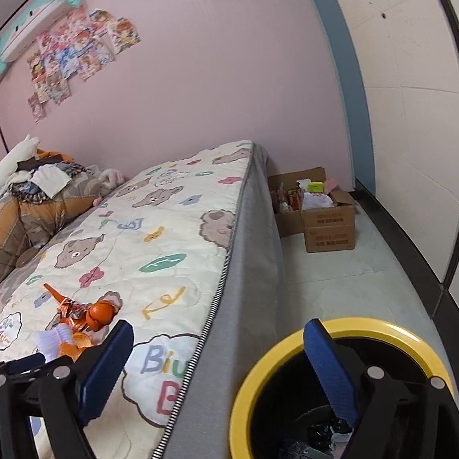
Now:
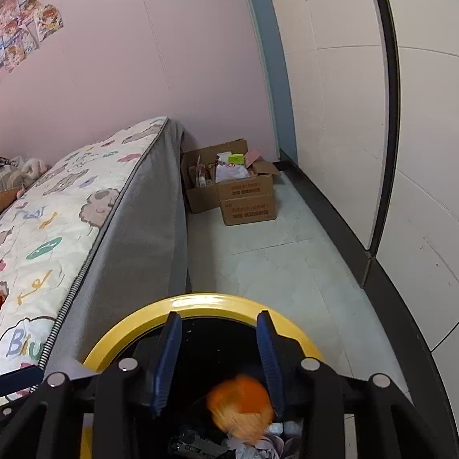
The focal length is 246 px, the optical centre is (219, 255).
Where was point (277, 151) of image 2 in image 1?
[353, 181]
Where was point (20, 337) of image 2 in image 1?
[159, 353]
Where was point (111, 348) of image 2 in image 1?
[275, 364]
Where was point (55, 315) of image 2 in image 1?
[199, 333]
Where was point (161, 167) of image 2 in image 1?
[257, 191]
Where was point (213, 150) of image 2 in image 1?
[293, 177]
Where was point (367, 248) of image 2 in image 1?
[441, 281]
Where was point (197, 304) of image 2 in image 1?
[349, 326]
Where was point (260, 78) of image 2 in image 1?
[336, 106]
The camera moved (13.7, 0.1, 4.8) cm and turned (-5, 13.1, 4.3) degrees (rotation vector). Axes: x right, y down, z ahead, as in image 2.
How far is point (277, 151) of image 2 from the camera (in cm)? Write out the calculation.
Match in image 1: (353, 181)
Lens distortion: too large to triangulate
Depth ≈ 159.7 cm
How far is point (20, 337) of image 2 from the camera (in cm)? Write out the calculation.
Match in image 1: (159, 353)
Lens distortion: too large to triangulate
Depth ≈ 24.3 cm
